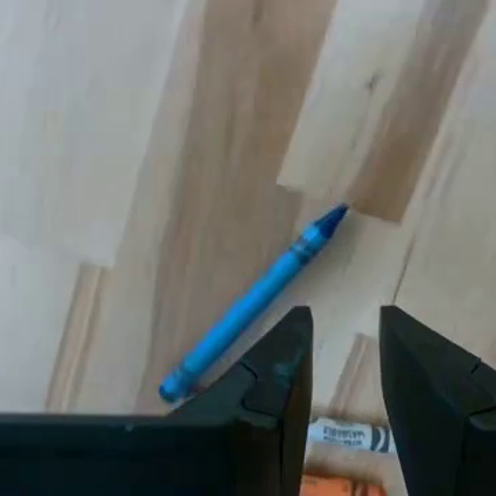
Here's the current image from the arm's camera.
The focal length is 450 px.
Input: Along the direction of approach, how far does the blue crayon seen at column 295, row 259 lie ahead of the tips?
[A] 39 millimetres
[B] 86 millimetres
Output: [A] 39 millimetres
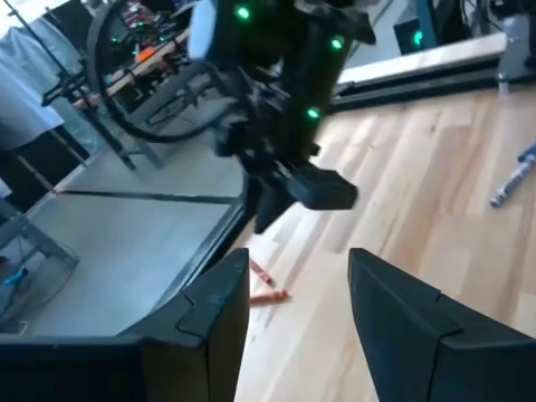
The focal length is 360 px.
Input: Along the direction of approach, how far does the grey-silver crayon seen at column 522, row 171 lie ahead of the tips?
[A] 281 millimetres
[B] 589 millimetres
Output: [A] 281 millimetres
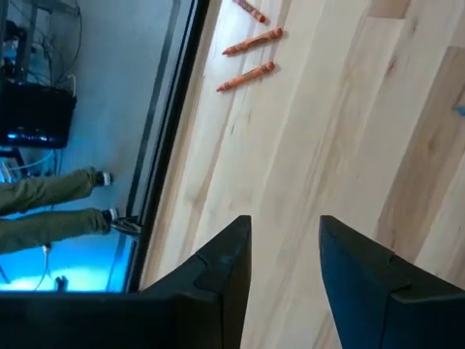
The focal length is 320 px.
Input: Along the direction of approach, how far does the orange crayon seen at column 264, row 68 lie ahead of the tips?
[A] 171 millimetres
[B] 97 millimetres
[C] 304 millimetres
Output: [C] 304 millimetres
